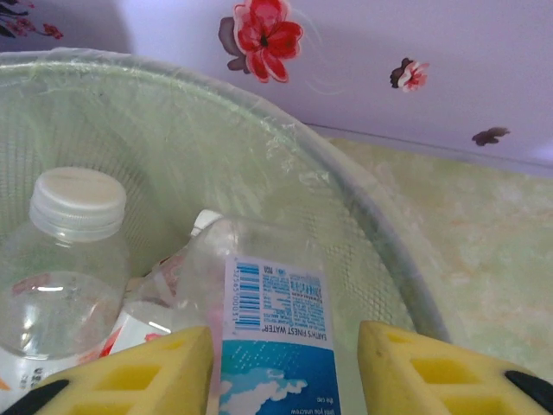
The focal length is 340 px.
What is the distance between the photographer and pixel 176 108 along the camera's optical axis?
13.0 centimetres

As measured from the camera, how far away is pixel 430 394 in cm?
5.7

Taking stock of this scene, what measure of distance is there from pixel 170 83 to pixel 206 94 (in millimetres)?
14

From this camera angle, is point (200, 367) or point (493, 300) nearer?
point (200, 367)

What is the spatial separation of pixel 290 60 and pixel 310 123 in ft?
0.352

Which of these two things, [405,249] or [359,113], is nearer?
[405,249]

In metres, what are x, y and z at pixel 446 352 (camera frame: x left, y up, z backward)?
(-0.036, -0.031, -0.071)

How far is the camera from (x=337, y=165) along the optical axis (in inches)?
4.25

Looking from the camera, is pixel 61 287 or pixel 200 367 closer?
pixel 200 367

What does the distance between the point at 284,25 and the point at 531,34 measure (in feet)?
0.711

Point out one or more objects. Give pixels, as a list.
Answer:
- blue-labelled bottle [276, 328]

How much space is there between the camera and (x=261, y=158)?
130mm

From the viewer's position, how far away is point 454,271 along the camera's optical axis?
0.378 m

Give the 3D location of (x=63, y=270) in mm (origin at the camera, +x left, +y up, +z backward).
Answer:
(110, -32, -170)

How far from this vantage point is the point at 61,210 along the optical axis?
15.6cm

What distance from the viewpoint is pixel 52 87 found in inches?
4.95

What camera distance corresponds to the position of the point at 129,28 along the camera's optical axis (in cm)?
36.7

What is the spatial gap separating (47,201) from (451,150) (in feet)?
1.459
